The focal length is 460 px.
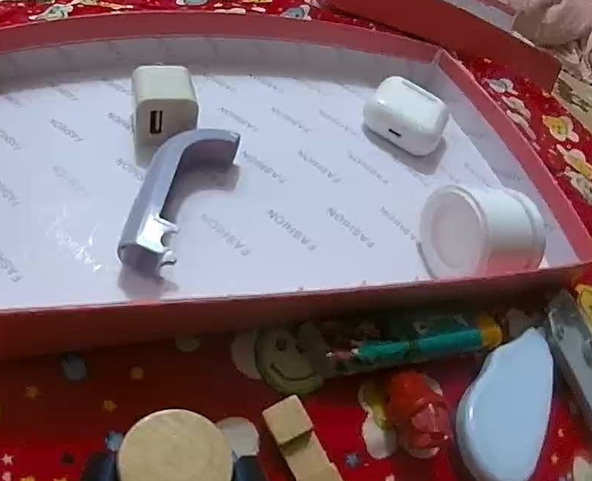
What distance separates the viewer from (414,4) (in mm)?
424

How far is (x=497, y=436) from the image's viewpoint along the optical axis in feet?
0.447

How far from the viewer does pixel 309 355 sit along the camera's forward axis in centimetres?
14.4

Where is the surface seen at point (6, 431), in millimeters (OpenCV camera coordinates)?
(-80, 52, 102)

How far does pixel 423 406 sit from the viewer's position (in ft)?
0.423

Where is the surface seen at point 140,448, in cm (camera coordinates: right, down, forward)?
(-3.9, 5.3, 10.4)

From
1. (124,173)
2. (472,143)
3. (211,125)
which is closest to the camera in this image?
(124,173)

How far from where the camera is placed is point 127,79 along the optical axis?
218 mm

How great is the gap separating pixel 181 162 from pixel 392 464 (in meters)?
0.133

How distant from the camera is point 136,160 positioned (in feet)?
0.589

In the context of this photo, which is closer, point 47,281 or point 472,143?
point 47,281

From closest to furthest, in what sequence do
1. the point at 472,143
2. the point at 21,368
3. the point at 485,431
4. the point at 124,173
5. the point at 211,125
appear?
1. the point at 21,368
2. the point at 485,431
3. the point at 124,173
4. the point at 211,125
5. the point at 472,143

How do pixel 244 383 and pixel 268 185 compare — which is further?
pixel 268 185

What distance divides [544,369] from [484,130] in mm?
157

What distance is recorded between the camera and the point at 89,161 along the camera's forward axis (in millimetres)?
173

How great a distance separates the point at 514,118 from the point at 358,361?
0.891ft

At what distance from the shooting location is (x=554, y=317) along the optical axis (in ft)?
0.600

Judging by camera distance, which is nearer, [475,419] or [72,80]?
[475,419]

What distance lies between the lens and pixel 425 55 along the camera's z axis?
0.287 m

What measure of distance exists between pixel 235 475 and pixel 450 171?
7.79 inches

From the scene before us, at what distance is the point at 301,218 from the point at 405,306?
0.054 metres

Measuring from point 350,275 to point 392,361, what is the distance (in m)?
0.041

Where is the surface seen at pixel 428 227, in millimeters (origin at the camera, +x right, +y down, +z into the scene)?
(56, -7, 188)
